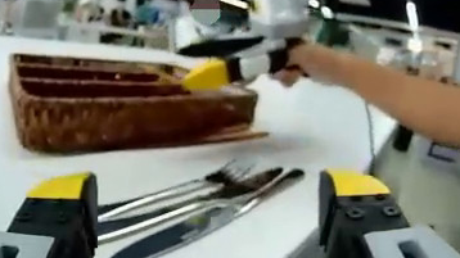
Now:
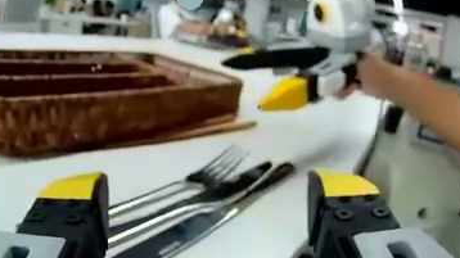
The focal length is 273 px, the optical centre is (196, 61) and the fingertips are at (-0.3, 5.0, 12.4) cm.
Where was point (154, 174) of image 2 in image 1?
[173, 173]
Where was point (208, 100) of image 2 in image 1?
[226, 110]
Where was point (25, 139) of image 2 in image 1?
[56, 137]
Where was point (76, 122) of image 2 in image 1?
[104, 124]
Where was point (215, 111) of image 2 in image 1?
[231, 120]
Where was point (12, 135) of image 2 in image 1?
[45, 133]
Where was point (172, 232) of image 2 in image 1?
[185, 225]
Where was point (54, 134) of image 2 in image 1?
[84, 134]
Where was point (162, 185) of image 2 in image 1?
[180, 183]
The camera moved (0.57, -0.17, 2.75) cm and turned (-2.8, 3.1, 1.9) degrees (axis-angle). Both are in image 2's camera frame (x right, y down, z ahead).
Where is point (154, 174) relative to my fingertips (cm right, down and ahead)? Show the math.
Same point in image 1: (173, 173)
Lens distortion: small
Without the rotation = (173, 173) rotated by (2.8, -3.1, -1.9) degrees = (162, 159)
Shift in y = 159 - 174 = -15 px
Pixels from centre = 159 - 61 = 98 px
Depth = (focal length * move down - pixels from centre * move ahead) / shift = (273 * (-0.17) - 98 * 2.75) / (-15) = (-46.41 - 269.5) / (-15) = -315.91 / (-15) = 21.1 cm
Right of the camera ≈ -3.5 cm
Down from the camera ≈ 9.4 cm
Offset = (right, down, depth) - fingertips = (-3.5, 9.4, 21.1) - (-0.3, 5.0, 12.4) = (-3.2, 4.4, 8.7) cm
Between the fingers? no
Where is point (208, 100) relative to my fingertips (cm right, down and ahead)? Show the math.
Same point in image 1: (226, 110)
Lens distortion: small
Without the rotation = (226, 110) rotated by (2.8, -3.1, -1.9) degrees = (212, 95)
Shift in y = 95 - 100 = -5 px, too small to triangulate
Estimated depth ≈ 34.9 cm
Right of the camera = (x - centre x) * depth / focal length = (208 - 196) * 34.9 / 273 = 1.5 cm
Down from the camera = (y - centre y) * depth / focal length = (100 - 61) * 34.9 / 273 = 5.0 cm
Offset = (right, down, depth) - fingertips = (1.5, 5.0, 34.9) - (-0.3, 5.0, 12.4) = (1.8, 0.0, 22.5) cm
Between the fingers? no
